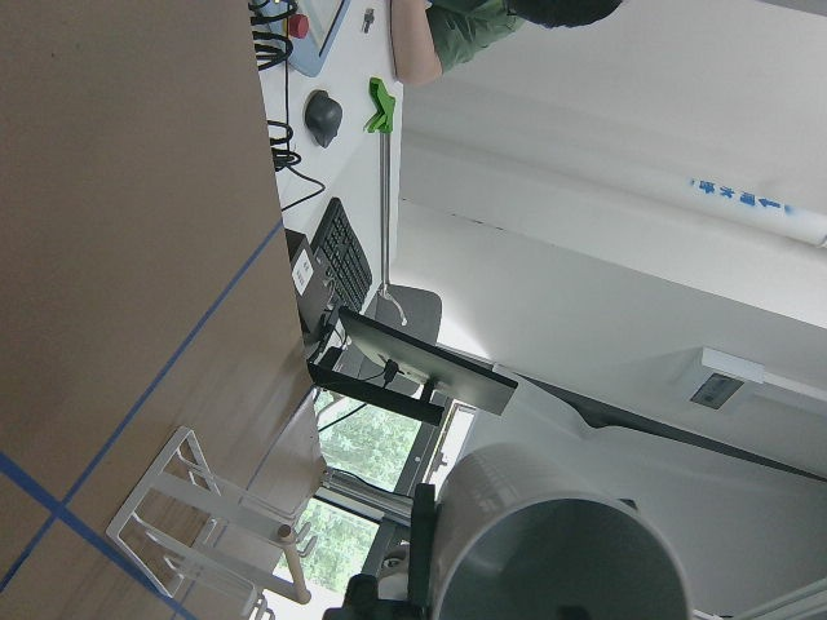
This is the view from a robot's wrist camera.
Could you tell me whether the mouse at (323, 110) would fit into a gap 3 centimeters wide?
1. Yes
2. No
2

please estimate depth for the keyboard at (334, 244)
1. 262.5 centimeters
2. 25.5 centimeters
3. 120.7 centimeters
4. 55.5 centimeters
3

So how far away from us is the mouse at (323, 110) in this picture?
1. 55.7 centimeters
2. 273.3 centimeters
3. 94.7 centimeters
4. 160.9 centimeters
3

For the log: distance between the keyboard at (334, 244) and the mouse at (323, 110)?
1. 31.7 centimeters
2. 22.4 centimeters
1

